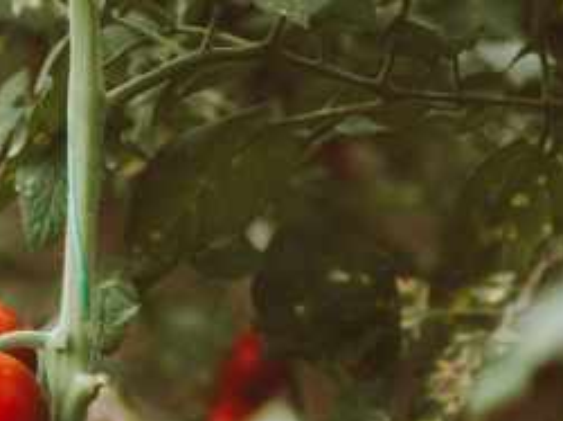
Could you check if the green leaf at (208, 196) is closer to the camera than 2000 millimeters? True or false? True.
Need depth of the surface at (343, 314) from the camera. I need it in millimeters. About 1144 millimeters.
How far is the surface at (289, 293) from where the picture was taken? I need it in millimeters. About 1143 millimeters.
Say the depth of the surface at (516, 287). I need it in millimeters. About 1184 millimeters.
